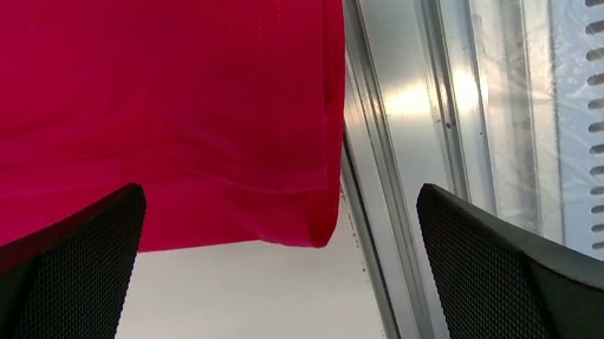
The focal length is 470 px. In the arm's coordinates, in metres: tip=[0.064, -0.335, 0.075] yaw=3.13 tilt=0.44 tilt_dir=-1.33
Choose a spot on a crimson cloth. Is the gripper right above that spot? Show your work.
Crimson cloth: at (102, 49)
Spot straight below the gripper: (294, 136)
Error right in the picture ≈ -0.078 m
Error up in the picture ≈ 0.033 m
Picture right, in the arm's axes = (cos(yaw), sin(yaw)) = (cos(3.13), sin(3.13)) = (-1.000, 0.012)
Picture up, in the arm's axes = (-sin(yaw), cos(yaw)) = (-0.012, -1.000)
Move = error right × picture right + error up × picture up = -0.078 × (-1.000, 0.012) + 0.033 × (-0.012, -1.000) = (0.078, -0.034) m
Target = tip + move = (0.064, -0.335) + (0.078, -0.034) = (0.142, -0.369) m
Distance to move = √(0.078² + (-0.034)²) = 0.085 m
Lined up (within 0.02 m)? 0.085 ≥ 0.02, so no
